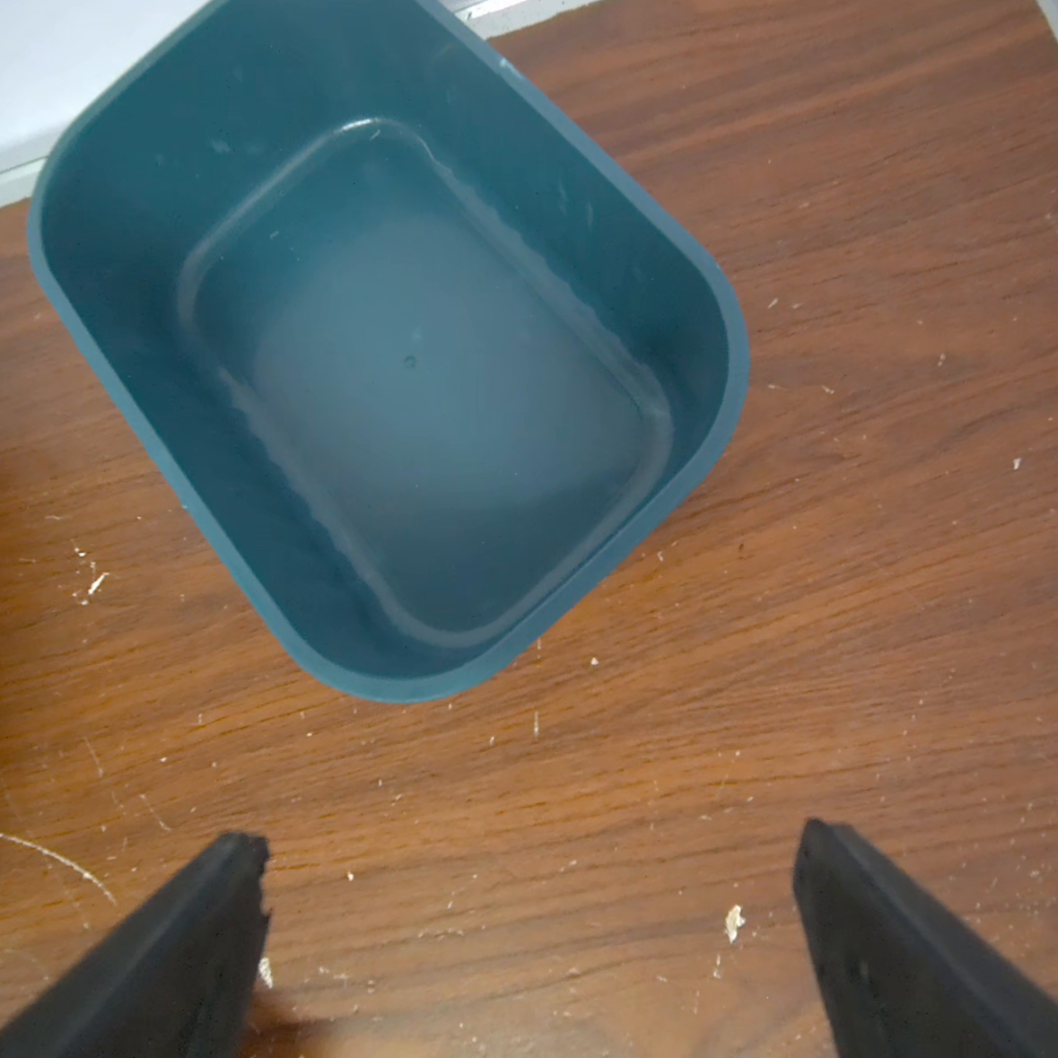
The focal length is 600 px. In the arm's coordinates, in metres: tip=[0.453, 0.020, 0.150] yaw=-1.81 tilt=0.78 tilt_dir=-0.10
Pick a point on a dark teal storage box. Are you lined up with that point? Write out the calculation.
Dark teal storage box: at (92, 261)
Where the gripper would land if it went straight down: (558, 789)
Error right in the picture ≈ -0.174 m
Error up in the picture ≈ 0.181 m
Picture right, in the arm's axes = (cos(yaw), sin(yaw)) = (cos(-1.81), sin(-1.81)) = (-0.237, -0.972)
Picture up, in the arm's axes = (-sin(yaw), cos(yaw)) = (0.972, -0.237)
Move = error right · picture right + error up · picture up = -0.174 · (-0.237, -0.972) + 0.181 · (0.972, -0.237) = (0.217, 0.126) m
Goal = tip + move = (0.453, 0.020) + (0.217, 0.126) = (0.670, 0.146) m
Distance to move = √(0.217² + 0.126²) = 0.251 m
Lined up (within 0.02 m)? 0.251 ≥ 0.02, so no
